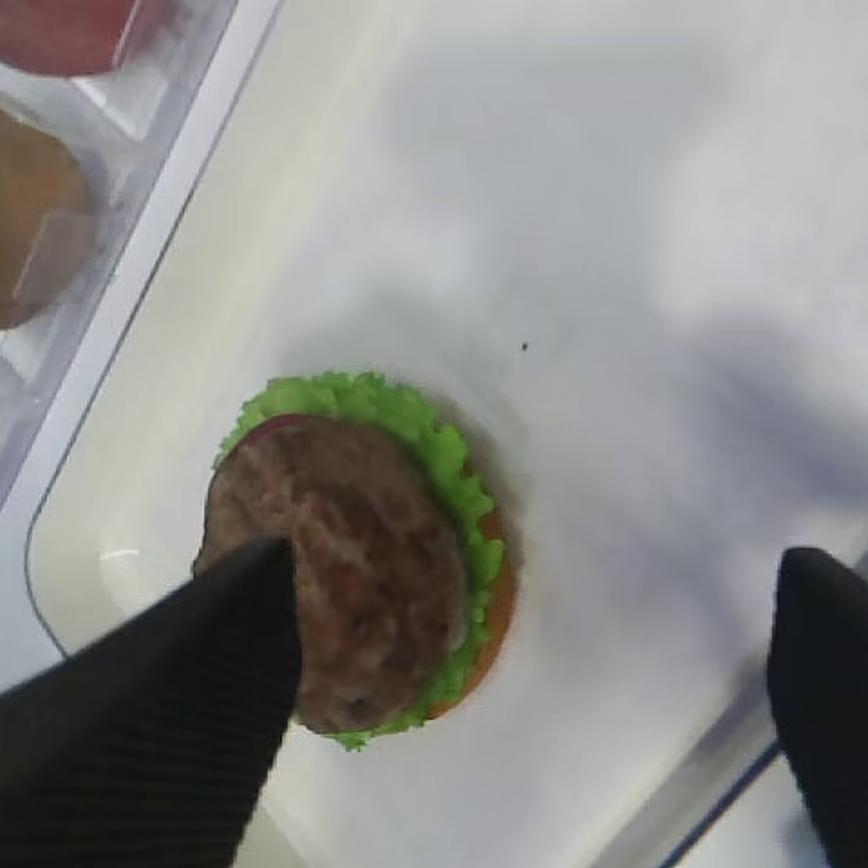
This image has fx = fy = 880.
- Determine if the patty @ (328, 483) is positioned left of the end effector.
- Yes.
- How far must you still advance to be level with the patty @ (328, 483)? Measure in cm.
- 11.9 centimetres.
